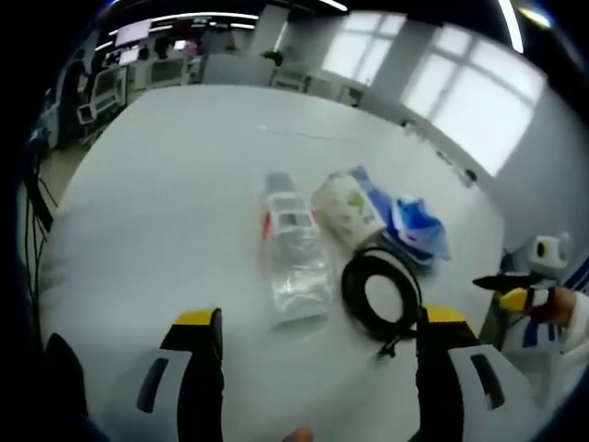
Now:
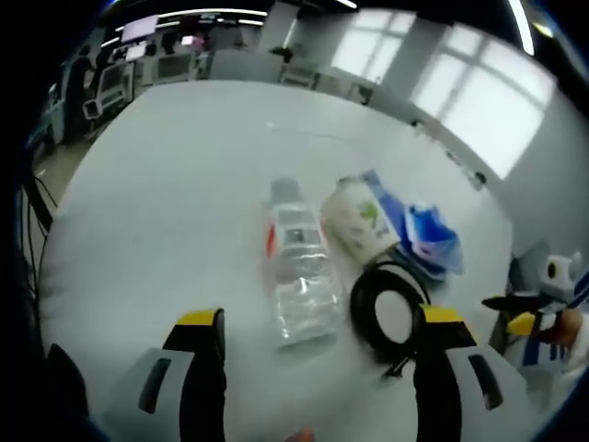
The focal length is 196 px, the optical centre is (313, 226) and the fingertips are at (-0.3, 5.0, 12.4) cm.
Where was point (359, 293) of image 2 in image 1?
[349, 277]
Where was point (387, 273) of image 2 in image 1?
[375, 258]
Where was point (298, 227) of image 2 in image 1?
[291, 212]
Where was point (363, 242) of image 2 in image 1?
[352, 228]
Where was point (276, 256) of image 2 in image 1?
[272, 238]
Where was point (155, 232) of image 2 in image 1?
[154, 225]
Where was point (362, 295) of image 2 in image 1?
[352, 279]
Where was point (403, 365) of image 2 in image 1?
[395, 343]
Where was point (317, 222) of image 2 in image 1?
[307, 209]
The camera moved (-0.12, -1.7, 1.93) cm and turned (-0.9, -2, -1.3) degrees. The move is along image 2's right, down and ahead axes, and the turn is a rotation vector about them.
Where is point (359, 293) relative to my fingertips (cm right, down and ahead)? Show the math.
Same point in image 1: (349, 277)
Lens distortion: too large to triangulate
Depth by eye ≈ 18.9 cm
Right of the camera ≈ 4.7 cm
Down from the camera ≈ 6.8 cm
Offset = (right, down, depth) - fingertips = (4.7, 6.8, 18.9) - (-0.3, 5.0, 12.4) = (5.0, 1.8, 6.5) cm
Between the fingers? no
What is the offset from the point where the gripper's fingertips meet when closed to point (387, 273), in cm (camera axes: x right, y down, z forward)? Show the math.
Same point in image 1: (375, 258)
Lens distortion: too large to triangulate
Depth by eye ≈ 22.4 cm
Right of the camera ≈ 9.1 cm
Down from the camera ≈ 5.6 cm
Offset = (right, down, depth) - fingertips = (9.1, 5.6, 22.4) - (-0.3, 5.0, 12.4) = (9.4, 0.6, 10.0) cm
Between the fingers? no
